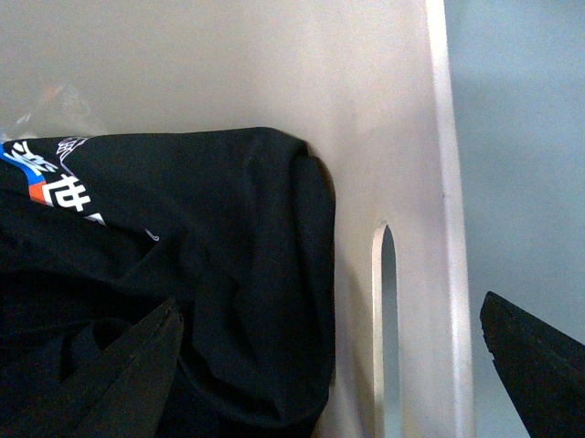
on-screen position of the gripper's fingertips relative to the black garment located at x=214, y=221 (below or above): below
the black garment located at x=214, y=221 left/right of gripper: left
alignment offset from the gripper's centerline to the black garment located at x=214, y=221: left by 5.3 cm, down by 3.3 cm
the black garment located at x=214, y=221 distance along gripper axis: 10.4 cm
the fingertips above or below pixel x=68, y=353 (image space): above
